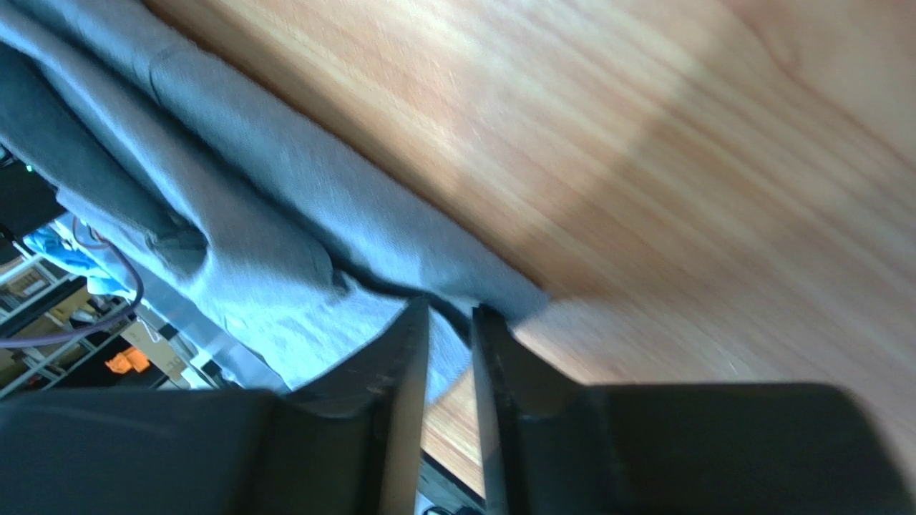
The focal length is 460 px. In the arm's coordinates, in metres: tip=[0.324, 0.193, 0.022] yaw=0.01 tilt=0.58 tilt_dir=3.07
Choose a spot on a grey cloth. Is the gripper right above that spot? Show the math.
Grey cloth: at (233, 197)
Going straight down, the gripper lands at: (450, 308)
Offset right in the picture: about -0.074 m
Offset up in the picture: about 0.026 m
Picture right, in the arm's axes = (cos(yaw), sin(yaw)) = (cos(0.01), sin(0.01)) = (1.000, 0.010)
Picture up, in the arm's axes = (-sin(yaw), cos(yaw)) = (-0.010, 1.000)
Move = offset right * picture right + offset up * picture up = -0.074 * (1.000, 0.010) + 0.026 * (-0.010, 1.000) = (-0.074, 0.025) m
Target = tip + move = (0.324, 0.193) + (-0.074, 0.025) = (0.250, 0.218) m
Length of the move = sqrt((-0.074)^2 + 0.025^2) = 0.078 m
Lined up (within 0.02 m)? 0.078 >= 0.02, so no
